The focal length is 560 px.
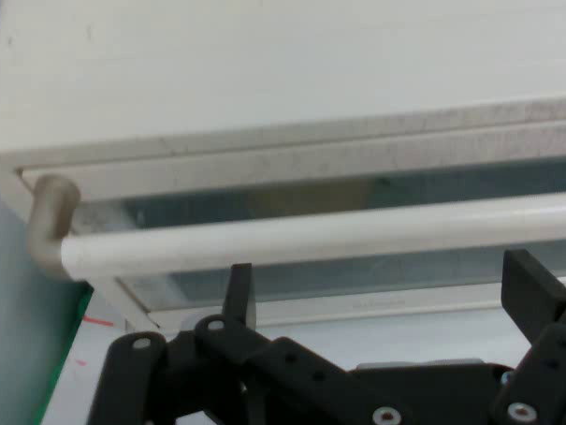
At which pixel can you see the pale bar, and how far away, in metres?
(341, 235), 0.263 metres

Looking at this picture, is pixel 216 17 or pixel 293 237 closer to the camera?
pixel 293 237

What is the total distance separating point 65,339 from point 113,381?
0.637 m

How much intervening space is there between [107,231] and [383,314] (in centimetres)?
26.9

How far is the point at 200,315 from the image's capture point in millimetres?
491

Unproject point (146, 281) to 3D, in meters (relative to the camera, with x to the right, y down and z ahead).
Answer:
(-0.103, 0.052, 0.428)

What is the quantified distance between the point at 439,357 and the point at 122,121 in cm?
37.5

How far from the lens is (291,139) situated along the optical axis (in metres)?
0.276

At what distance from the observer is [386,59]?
279 millimetres

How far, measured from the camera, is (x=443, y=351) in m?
0.523

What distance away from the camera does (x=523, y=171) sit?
12.82 inches

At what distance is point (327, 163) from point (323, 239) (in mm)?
48

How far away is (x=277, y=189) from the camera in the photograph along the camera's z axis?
0.323 meters

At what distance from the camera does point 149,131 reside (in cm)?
27.1

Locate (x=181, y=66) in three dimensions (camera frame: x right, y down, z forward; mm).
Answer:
(-51, -74, 287)

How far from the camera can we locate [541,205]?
0.257 metres

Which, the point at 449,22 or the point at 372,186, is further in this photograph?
the point at 372,186

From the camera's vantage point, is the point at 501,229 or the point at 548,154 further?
the point at 548,154
